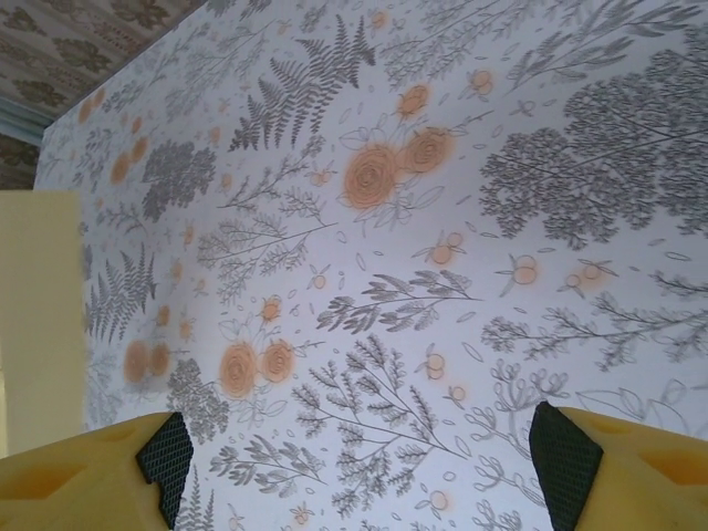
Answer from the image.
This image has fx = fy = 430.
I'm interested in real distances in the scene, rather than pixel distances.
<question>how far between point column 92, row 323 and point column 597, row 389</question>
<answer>Around 19.3 inches.</answer>
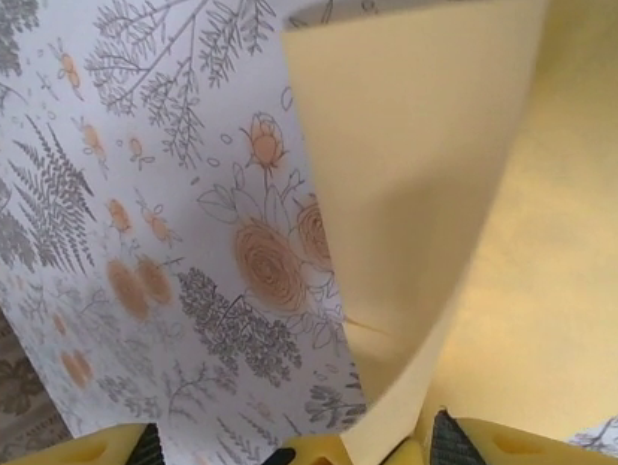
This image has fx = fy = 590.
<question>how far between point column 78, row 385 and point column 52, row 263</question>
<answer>Around 5.9 inches.</answer>
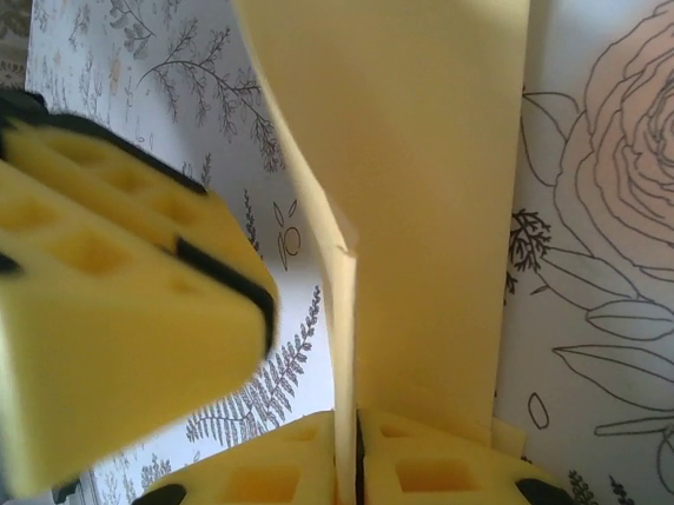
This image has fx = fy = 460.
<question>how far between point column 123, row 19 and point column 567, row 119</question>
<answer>Around 9.0 inches.</answer>
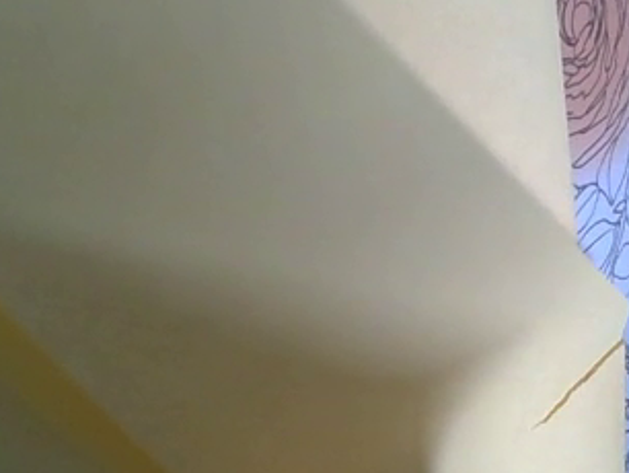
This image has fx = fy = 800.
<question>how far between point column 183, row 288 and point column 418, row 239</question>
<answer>Around 1.1 inches.</answer>
